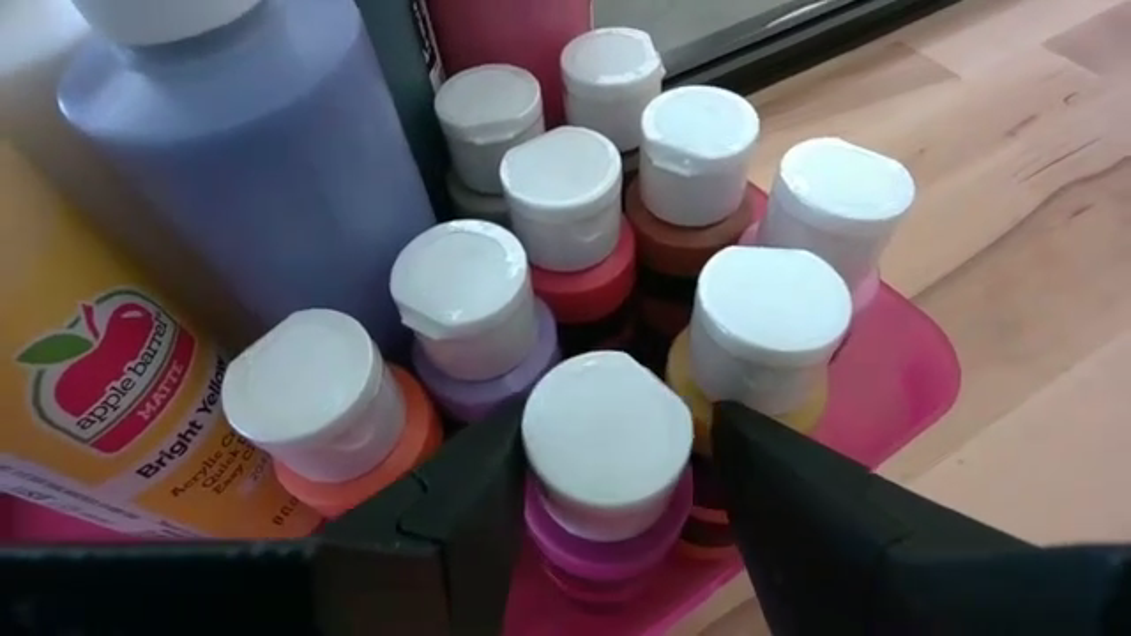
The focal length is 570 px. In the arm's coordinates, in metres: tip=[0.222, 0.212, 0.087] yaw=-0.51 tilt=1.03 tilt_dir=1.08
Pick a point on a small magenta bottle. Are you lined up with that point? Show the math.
Small magenta bottle: at (605, 514)
Where the gripper would land if lowered straight down: (623, 423)
Error right in the picture ≈ -0.004 m
Error up in the picture ≈ -0.022 m
Picture right, in the arm's axes = (cos(yaw), sin(yaw)) = (cos(-0.51), sin(-0.51)) = (0.873, -0.488)
Picture up, in the arm's axes = (-sin(yaw), cos(yaw)) = (0.488, 0.873)
Move = error right · picture right + error up · picture up = -0.004 · (0.873, -0.488) + (-0.022) · (0.488, 0.873) = (-0.014, -0.017) m
New position = tip + move = (0.222, 0.212) + (-0.014, -0.017) = (0.208, 0.195) m
Distance to move = √((-0.014)² + (-0.017)²) = 0.022 m
Lined up (within 0.02 m)? 0.022 ≥ 0.02, so no
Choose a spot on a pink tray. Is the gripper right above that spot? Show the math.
Pink tray: at (905, 375)
Where the gripper would land if lowered straight down: (623, 423)
Error right in the picture ≈ 0.070 m
Error up in the picture ≈ 0.022 m
Picture right, in the arm's axes = (cos(yaw), sin(yaw)) = (cos(-0.51), sin(-0.51)) = (0.873, -0.488)
Picture up, in the arm's axes = (-sin(yaw), cos(yaw)) = (0.488, 0.873)
Move = error right · picture right + error up · picture up = 0.070 · (0.873, -0.488) + 0.022 · (0.488, 0.873) = (0.072, -0.015) m
New position = tip + move = (0.222, 0.212) + (0.072, -0.015) = (0.294, 0.197) m
Distance to move = √(0.072² + (-0.015)²) = 0.074 m
Lined up (within 0.02 m)? 0.074 ≥ 0.02, so no
